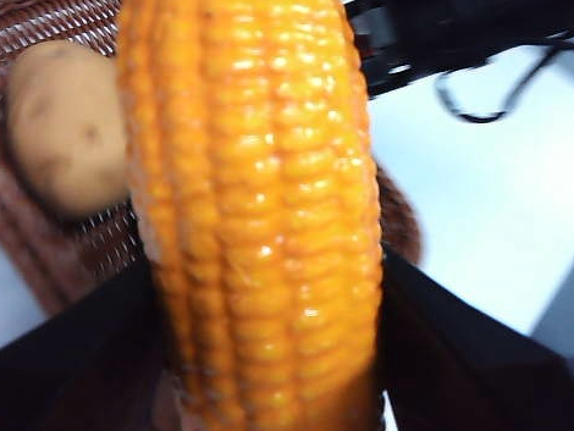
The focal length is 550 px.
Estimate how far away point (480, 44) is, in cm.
29.5
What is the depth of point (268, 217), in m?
0.089
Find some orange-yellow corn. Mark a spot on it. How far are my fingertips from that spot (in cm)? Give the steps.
Where the fingertips would meet: at (269, 256), depth ≈ 13.3 cm
Orange-yellow corn: at (247, 181), depth ≈ 8.8 cm
Forward = object depth - fingertip depth = 8.8 - 13.3 = -4.5 cm
Right of the fingertips ≈ -0.3 cm
Down from the fingertips ≈ -2.1 cm
Total distance = √(forward² + right² + down²) = √((-4.5)² + (-0.3)² + (-2.1)²) = 5.0 cm
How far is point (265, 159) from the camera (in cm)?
8.8
